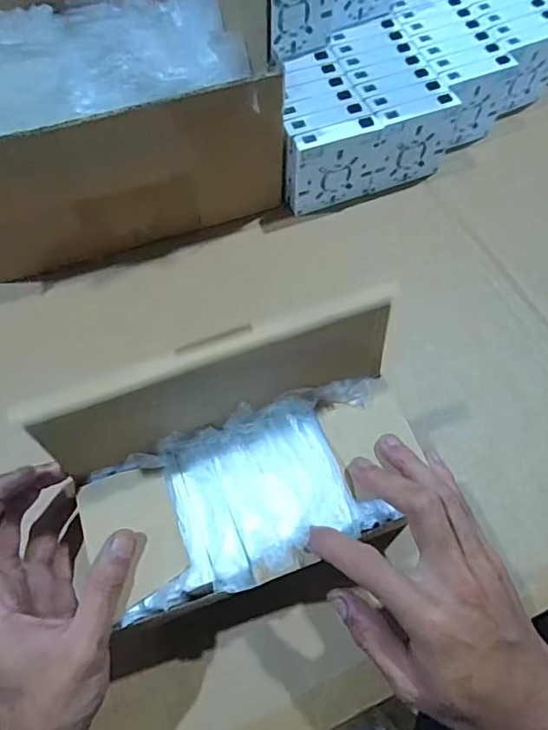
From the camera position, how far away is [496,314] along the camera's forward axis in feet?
1.573

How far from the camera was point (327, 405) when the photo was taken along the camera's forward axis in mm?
335

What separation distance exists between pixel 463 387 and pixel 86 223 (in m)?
0.385

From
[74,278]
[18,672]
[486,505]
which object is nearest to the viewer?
[18,672]

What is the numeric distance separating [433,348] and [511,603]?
243 mm

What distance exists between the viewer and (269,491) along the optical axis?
0.315 meters

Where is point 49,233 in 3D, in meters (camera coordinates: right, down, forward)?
(-0.213, -0.125, 0.477)

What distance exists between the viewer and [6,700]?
255 millimetres

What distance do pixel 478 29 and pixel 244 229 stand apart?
1.079 ft

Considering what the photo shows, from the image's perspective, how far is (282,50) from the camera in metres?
0.503

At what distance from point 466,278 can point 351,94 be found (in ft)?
0.697

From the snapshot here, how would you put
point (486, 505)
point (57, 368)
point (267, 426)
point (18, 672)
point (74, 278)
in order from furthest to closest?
point (74, 278) > point (57, 368) > point (486, 505) > point (267, 426) > point (18, 672)

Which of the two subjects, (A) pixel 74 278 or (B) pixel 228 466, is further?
(A) pixel 74 278

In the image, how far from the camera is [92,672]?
26.1 cm

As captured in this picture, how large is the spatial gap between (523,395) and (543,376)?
1.03 inches

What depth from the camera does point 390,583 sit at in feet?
0.860

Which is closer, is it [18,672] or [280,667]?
[18,672]

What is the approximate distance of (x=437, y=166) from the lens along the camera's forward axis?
54.6cm

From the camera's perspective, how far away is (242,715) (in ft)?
1.109

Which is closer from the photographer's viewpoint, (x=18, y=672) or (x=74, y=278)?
(x=18, y=672)

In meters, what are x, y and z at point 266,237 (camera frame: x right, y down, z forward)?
(-0.008, -0.130, 0.513)

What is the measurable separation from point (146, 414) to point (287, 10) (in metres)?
0.401

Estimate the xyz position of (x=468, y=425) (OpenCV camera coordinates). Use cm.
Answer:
(16.9, 5.2, 43.6)
